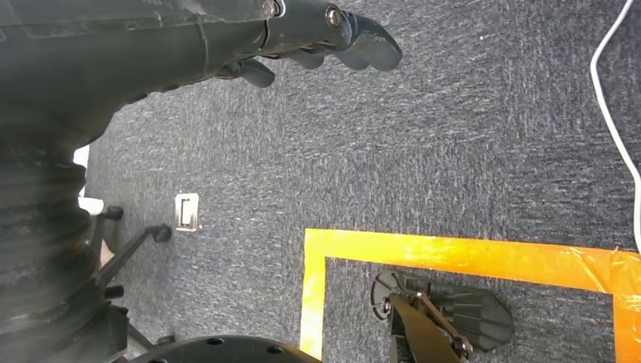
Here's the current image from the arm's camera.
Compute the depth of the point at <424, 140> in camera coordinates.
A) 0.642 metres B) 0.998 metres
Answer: A
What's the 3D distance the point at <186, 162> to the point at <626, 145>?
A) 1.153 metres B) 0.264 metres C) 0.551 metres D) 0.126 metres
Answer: A
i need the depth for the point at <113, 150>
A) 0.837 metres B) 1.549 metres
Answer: B
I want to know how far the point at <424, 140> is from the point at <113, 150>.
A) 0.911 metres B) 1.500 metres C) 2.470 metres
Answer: B
